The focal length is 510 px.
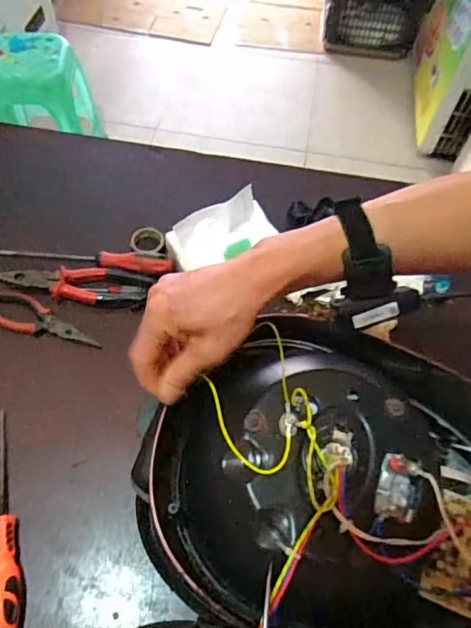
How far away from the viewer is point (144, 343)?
0.406 metres

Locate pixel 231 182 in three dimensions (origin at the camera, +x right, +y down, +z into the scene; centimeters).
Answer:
(-0.7, -22.1, 84.6)

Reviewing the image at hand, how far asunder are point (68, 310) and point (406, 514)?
47.1cm

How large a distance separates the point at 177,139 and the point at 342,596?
1.727m

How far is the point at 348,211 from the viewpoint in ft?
2.402

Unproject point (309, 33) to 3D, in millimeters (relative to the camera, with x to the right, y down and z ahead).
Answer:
(346, -1308, 2330)

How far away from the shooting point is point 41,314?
65.4cm

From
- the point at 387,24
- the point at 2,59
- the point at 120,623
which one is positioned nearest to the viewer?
the point at 120,623

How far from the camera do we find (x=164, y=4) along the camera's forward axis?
2.285 meters

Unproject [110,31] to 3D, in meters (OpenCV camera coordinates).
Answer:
(-0.559, -1.261, 2.211)

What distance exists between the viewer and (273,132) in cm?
184.9

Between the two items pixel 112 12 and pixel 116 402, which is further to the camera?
pixel 112 12

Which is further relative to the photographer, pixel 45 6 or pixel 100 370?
pixel 45 6

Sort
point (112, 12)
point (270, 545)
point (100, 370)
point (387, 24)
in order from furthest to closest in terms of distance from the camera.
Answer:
point (112, 12)
point (387, 24)
point (100, 370)
point (270, 545)

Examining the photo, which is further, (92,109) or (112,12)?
(112,12)

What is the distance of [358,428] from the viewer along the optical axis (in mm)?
411

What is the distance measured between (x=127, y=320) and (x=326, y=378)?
330mm

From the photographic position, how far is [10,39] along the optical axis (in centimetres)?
150.5

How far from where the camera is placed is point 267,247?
40.6 cm

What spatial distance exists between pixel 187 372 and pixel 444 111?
1667 millimetres

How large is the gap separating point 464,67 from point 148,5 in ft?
4.874

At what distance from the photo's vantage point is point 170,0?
2.279 metres

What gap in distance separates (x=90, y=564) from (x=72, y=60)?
4.902 ft
